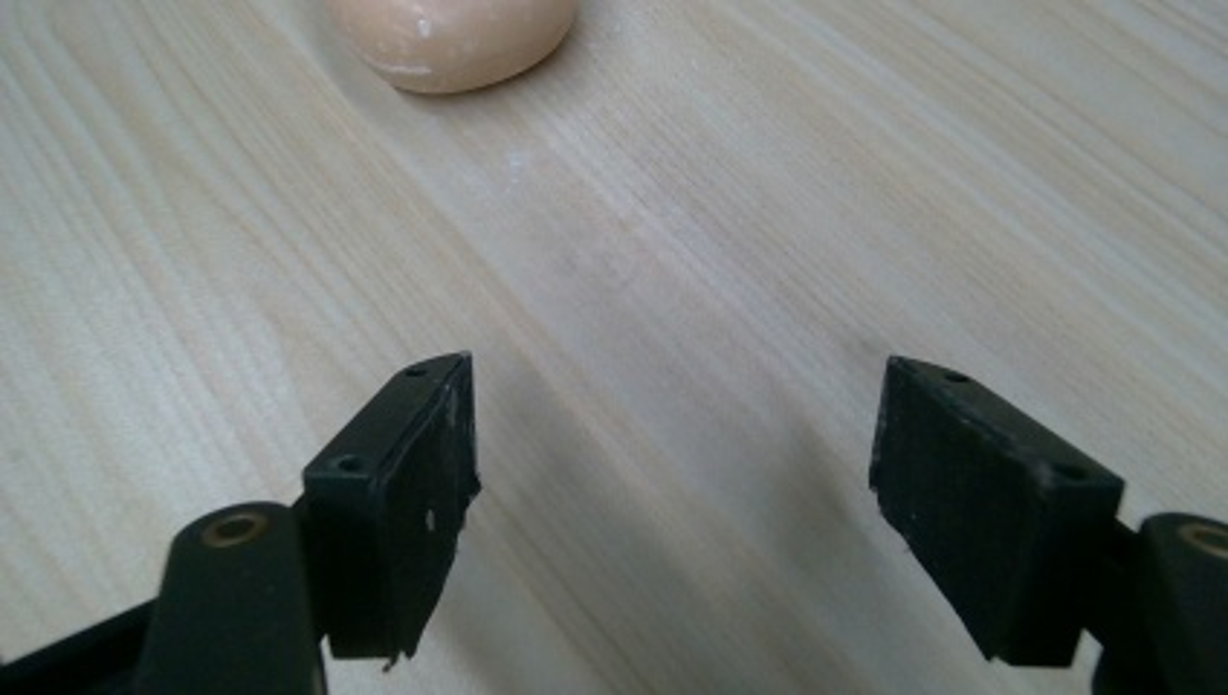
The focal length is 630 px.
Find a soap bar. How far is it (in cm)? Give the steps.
Position in the image: (450, 36)
Opposite edges: (354, 47), (557, 47)
Size in pixels = 557 - 354 = 203 px
True size ~ 4.2 cm
Depth = focal length * true size / size in pixels = 630 * 4.2 / 203 = 13.0 cm
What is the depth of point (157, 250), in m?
0.131
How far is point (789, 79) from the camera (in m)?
0.144
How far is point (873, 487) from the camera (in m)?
0.115
